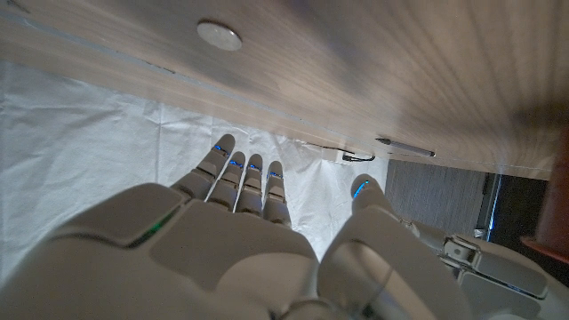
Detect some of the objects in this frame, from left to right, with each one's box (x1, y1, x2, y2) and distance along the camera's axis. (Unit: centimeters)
- white cloth: [0, 60, 388, 281], 33.4 cm
- round silver disc: [197, 22, 242, 51], 10.9 cm

